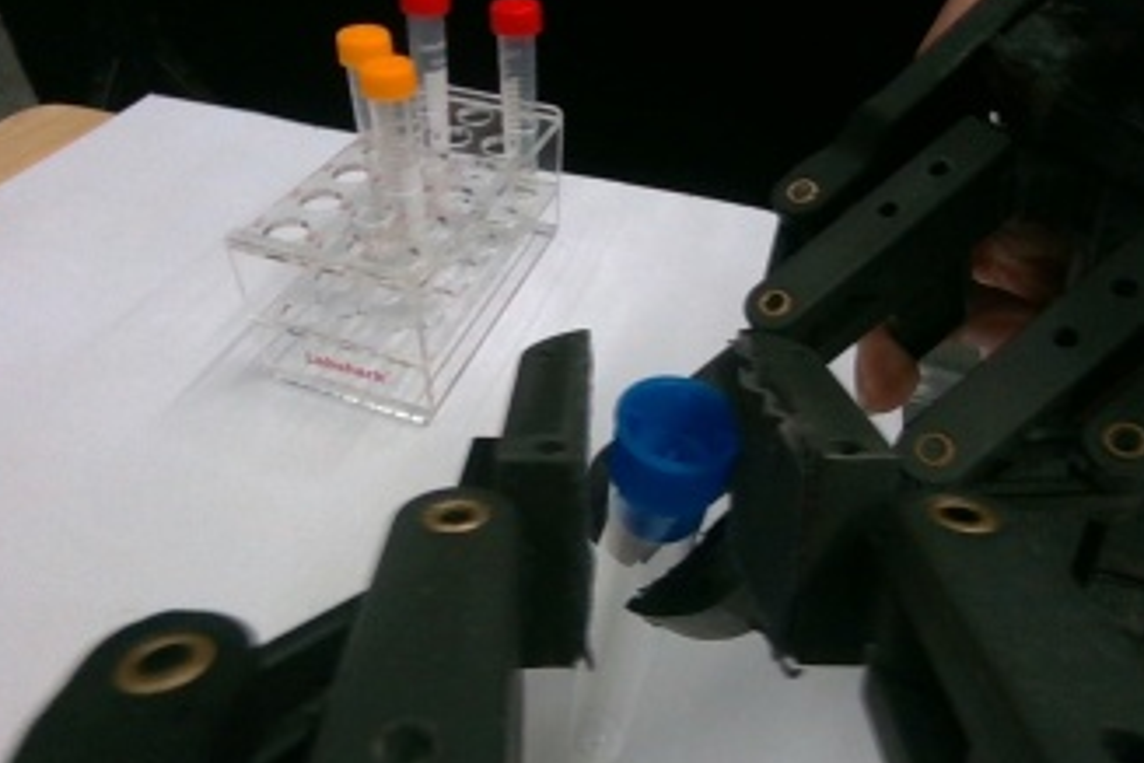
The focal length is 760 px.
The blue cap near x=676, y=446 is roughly 1.6cm across.
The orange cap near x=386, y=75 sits 28.5cm from the camera.
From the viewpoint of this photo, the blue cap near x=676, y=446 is 9.9cm away.
